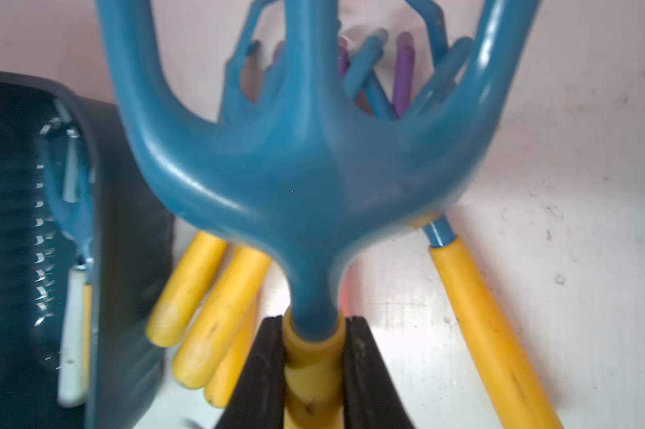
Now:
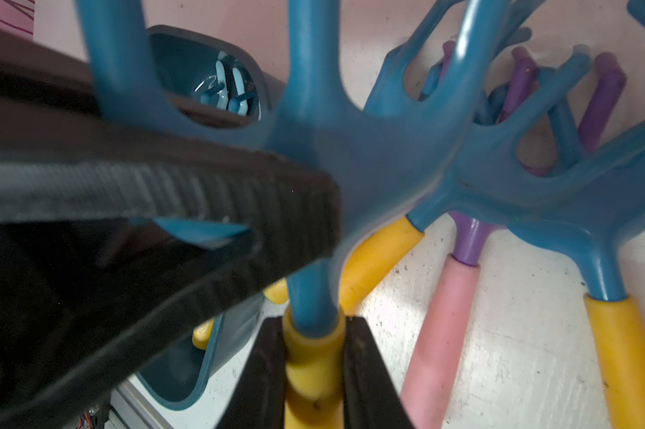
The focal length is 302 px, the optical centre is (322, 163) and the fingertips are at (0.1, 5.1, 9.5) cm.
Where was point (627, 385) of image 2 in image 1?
[469, 313]
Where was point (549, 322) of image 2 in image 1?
[414, 279]
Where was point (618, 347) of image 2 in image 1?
[457, 283]
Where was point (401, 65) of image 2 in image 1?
[236, 71]
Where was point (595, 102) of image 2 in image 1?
[398, 73]
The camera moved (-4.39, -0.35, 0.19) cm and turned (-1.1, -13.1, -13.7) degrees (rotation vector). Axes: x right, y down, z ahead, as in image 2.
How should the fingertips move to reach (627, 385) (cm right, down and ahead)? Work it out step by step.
Match in image 1: (469, 313)
Lens distortion: small
Without the rotation = (469, 313) rotated by (1.1, 13.1, 13.7) degrees = (516, 369)
Parallax in x = 516 − 627 = -111 px
Pixels from centre = 516 − 322 = 194 px
Depth = (focal length × move right − pixels from centre × move ahead) ÷ parallax = (302 × (-4.39) − 194 × 0.19) ÷ (-111) = (-1325.78 − 36.86) ÷ (-111) = -1362.64 ÷ (-111) = 12.3 cm
Right of the camera ≈ 12.5 cm
Down from the camera ≈ 8.5 cm
Offset = (right, down, depth) − fingertips = (12.5, 8.5, 12.3) − (0.1, 5.1, 9.5) = (12.4, 3.4, 2.8) cm
Would the fingertips close on that exact spot? no
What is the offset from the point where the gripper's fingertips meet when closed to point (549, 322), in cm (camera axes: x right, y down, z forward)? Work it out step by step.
Match in image 1: (414, 279)
Lens distortion: small
Without the rotation = (414, 279) rotated by (1.1, 13.1, 13.7) degrees = (461, 311)
Parallax in x = 461 − 549 = -88 px
Pixels from centre = 461 − 322 = 139 px
Depth = (focal length × move right − pixels from centre × move ahead) ÷ parallax = (302 × (-4.39) − 139 × 0.19) ÷ (-88) = (-1325.78 − 26.41) ÷ (-88) = -1352.19 ÷ (-88) = 15.4 cm
Right of the camera ≈ 11.6 cm
Down from the camera ≈ 7.7 cm
Offset = (right, down, depth) − fingertips = (11.6, 7.7, 15.4) − (0.1, 5.1, 9.5) = (11.5, 2.6, 5.9) cm
Would the fingertips close on that exact spot? no
